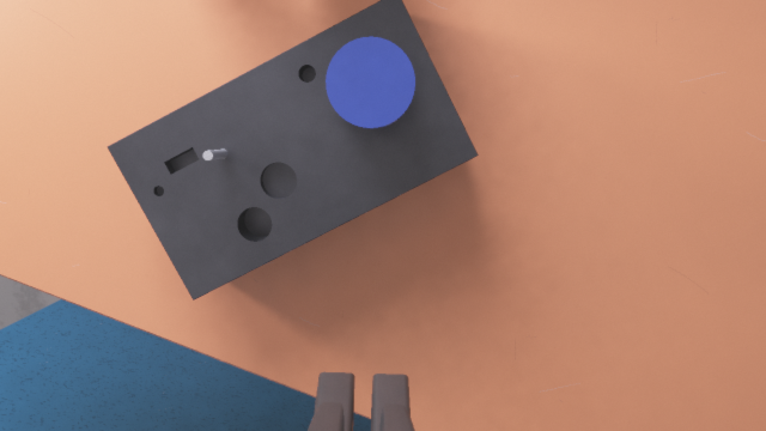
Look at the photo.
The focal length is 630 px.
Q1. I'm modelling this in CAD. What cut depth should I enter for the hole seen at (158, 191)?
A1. 0.6 cm

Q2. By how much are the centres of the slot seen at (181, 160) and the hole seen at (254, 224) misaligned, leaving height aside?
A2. 6.3 cm

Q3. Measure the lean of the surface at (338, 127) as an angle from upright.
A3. 90 degrees

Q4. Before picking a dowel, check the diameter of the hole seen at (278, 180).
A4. 2.4 cm

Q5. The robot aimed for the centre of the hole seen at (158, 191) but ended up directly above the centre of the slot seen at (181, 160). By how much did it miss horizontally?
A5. 2.6 cm

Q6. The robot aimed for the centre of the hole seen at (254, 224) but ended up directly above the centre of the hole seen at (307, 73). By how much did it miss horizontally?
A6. 10.5 cm

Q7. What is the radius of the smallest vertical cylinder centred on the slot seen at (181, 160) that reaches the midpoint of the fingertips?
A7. 14.0 cm

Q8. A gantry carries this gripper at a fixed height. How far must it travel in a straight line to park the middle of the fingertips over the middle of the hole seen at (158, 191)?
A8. 15.0 cm

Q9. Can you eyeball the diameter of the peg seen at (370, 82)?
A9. 5.2 cm

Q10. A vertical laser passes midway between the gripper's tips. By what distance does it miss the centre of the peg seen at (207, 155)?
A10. 11.7 cm

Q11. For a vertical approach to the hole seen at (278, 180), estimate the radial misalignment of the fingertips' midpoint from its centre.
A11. 7.7 cm

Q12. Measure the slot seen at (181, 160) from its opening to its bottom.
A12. 1.1 cm

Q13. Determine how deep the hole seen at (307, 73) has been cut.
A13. 1.8 cm

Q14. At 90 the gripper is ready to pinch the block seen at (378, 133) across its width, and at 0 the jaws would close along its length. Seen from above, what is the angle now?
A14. 29 degrees

